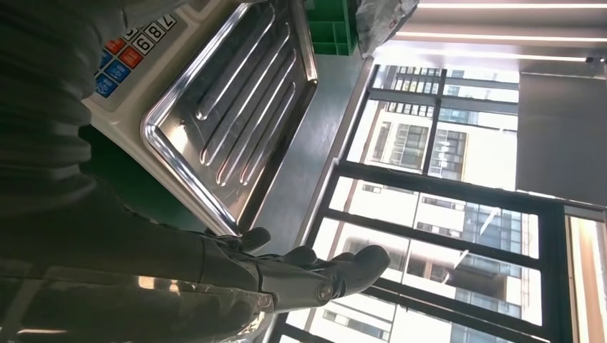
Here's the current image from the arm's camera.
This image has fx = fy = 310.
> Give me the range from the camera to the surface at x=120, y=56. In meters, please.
Close to 0.226 meters.
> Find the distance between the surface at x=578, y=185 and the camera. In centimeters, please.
Roughly 168.2 centimeters.
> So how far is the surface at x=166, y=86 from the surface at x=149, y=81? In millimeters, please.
~14 millimeters
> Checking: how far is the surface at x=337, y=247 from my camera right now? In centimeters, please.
Maybe 210.2 centimeters.
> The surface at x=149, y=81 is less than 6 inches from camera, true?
No.
